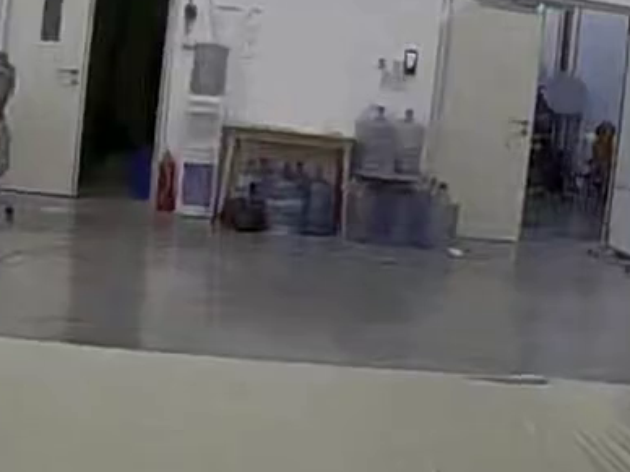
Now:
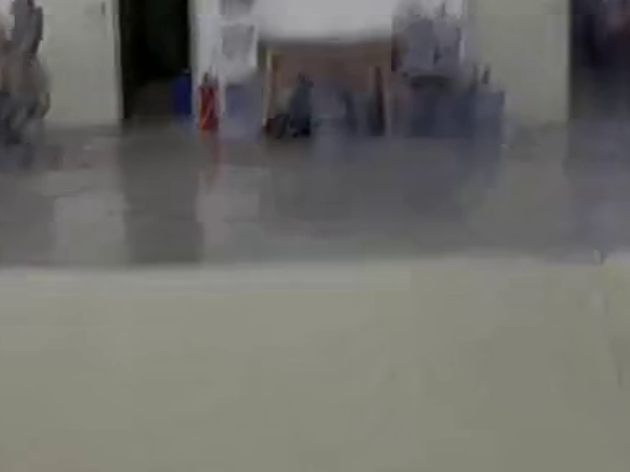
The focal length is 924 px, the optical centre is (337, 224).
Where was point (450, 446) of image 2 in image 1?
out of view
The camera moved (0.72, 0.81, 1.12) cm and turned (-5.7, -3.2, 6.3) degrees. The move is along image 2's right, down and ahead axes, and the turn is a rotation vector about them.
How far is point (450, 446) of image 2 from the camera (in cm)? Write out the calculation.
Same point in image 1: out of view, so can't triangulate
Depth by eye ≈ 79.8 cm
